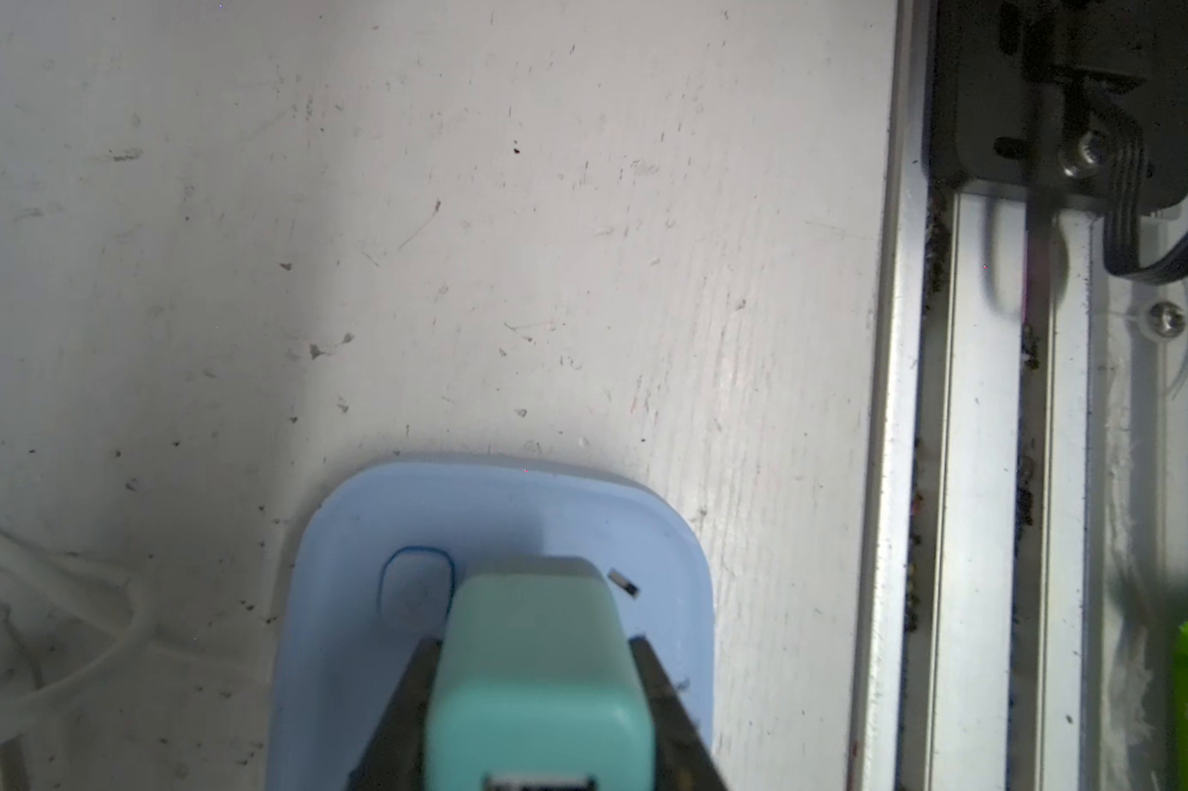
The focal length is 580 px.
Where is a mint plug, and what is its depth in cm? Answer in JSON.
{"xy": [537, 687], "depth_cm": 6.3}
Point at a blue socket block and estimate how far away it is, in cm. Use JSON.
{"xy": [494, 520], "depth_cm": 13.1}
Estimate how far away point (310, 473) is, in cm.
16.3
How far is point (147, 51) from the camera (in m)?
0.18
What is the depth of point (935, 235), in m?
0.17
